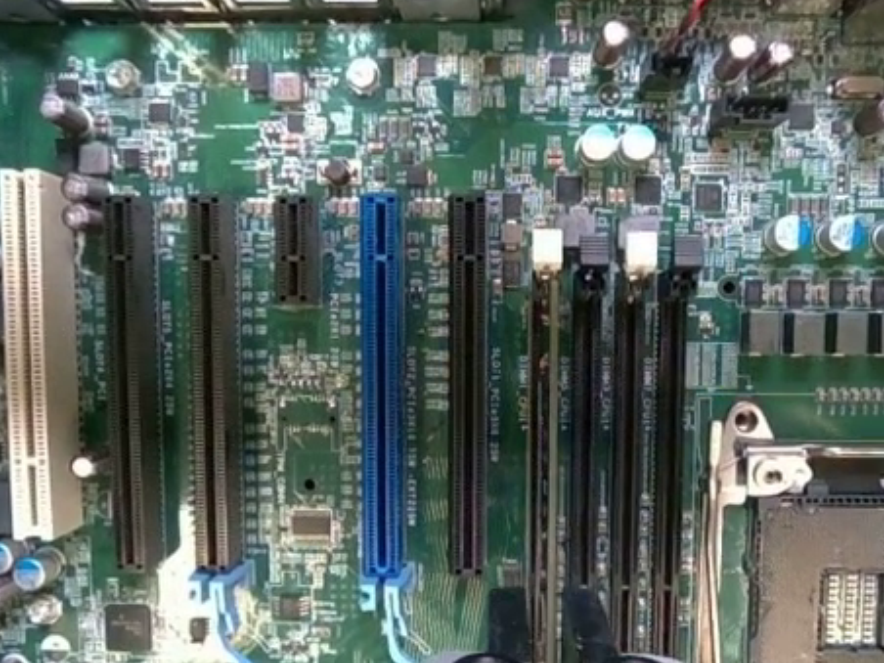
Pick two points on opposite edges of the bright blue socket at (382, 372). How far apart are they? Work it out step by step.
True span ~ 9.1 cm
Endpoints: (382, 192), (382, 581)
Span in pixels = 581 - 192 = 389 px
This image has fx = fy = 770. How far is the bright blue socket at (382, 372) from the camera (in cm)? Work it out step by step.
Distance from the camera = focal length * true span / span in pixels = 770 * 9.1 / 389 = 18.0 cm
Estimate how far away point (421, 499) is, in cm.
19.0
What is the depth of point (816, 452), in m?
0.183
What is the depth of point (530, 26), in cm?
18.2
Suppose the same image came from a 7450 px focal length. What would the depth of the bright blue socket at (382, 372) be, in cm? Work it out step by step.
Distance from the camera = focal length * true span / span in pixels = 7450 * 9.1 / 389 = 174.3 cm
